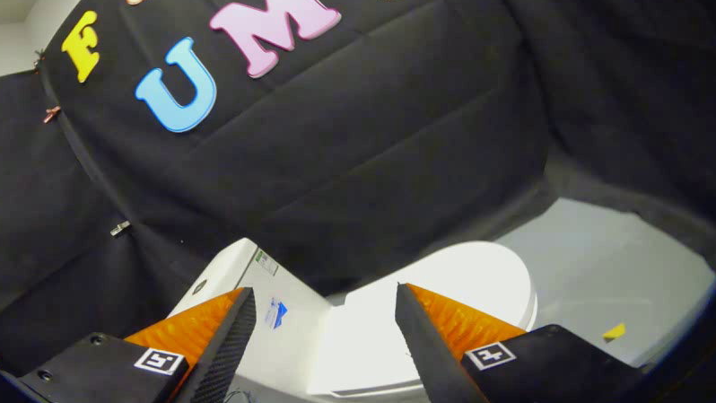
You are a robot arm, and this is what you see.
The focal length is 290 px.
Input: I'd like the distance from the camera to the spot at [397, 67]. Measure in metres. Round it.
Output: about 0.83 metres
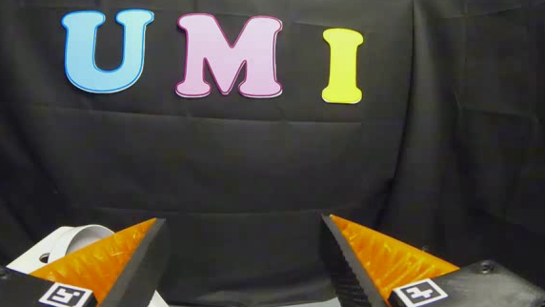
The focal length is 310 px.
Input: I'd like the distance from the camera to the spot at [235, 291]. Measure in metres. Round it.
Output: about 1.22 metres
